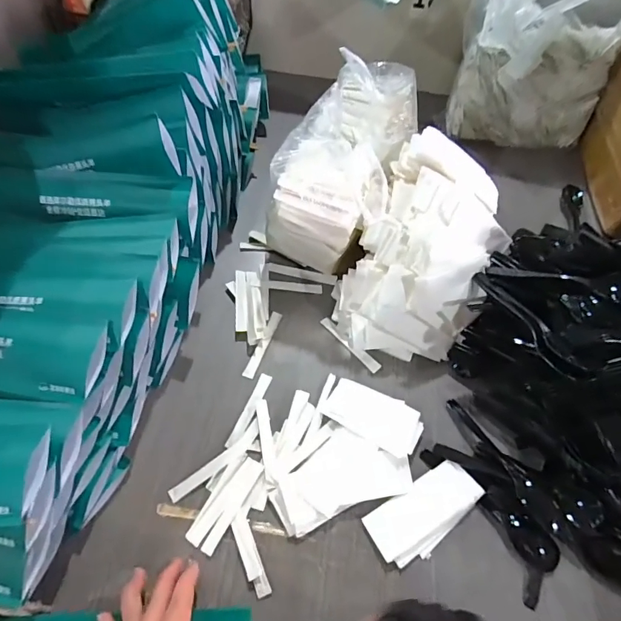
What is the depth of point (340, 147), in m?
0.500
